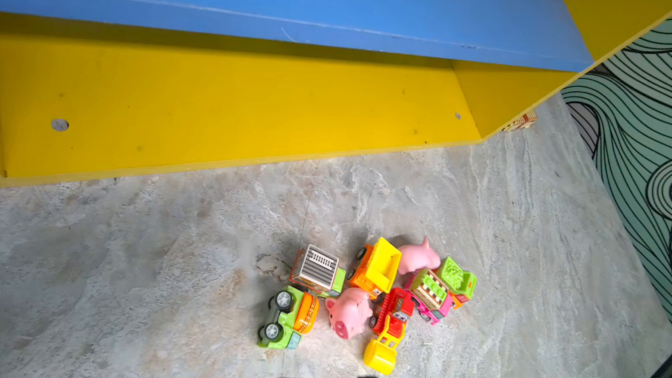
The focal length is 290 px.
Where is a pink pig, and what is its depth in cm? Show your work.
Position in the image: (351, 311)
Opposite edges: (330, 321), (369, 303)
Apparent span = √((369 - 330)² + (321 - 303)²) = 43 px
True span ≈ 3.7 cm
Distance from the camera = focal length × true span / apparent span = 290 × 3.7 / 43 = 25.0 cm
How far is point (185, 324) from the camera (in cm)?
21.8
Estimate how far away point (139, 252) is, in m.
0.22
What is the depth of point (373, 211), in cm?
31.2
